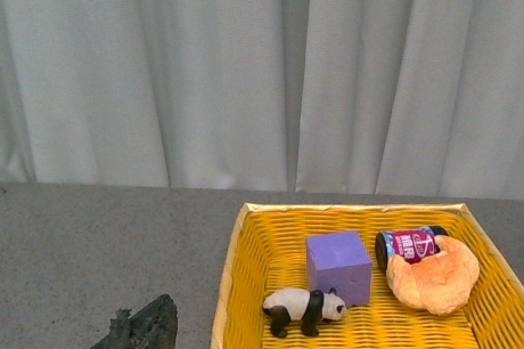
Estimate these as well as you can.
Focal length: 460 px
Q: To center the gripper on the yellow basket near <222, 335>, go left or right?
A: left
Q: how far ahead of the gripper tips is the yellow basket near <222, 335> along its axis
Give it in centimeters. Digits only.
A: 19.5
